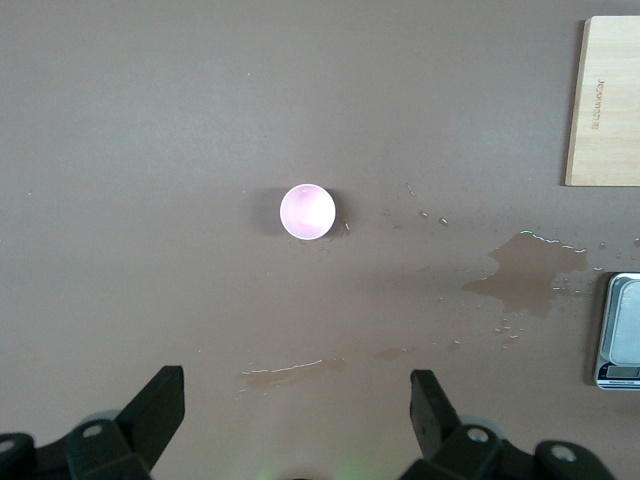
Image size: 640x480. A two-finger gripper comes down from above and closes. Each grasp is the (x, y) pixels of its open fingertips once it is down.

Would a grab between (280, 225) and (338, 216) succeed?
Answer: Yes

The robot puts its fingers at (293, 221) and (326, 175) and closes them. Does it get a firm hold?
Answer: No

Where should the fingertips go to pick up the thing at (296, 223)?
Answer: [[282, 197], [334, 221]]

